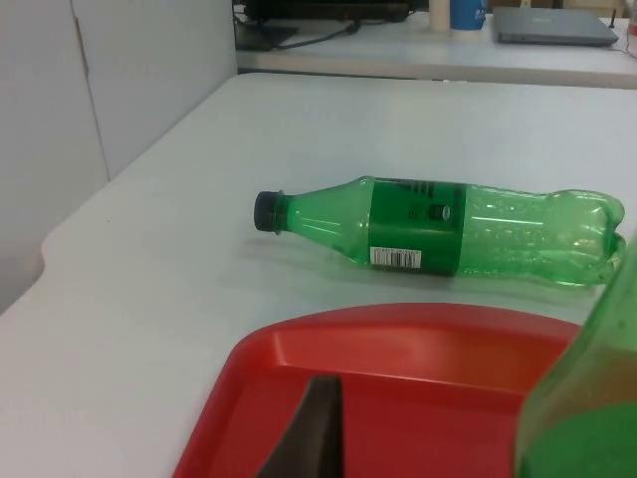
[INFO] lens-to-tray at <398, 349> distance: 324 mm
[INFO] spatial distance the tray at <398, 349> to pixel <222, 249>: 178 mm
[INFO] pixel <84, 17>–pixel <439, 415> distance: 411 mm
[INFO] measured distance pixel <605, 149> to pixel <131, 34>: 459 mm
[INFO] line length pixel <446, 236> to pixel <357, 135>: 286 mm
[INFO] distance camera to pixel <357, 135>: 643 mm
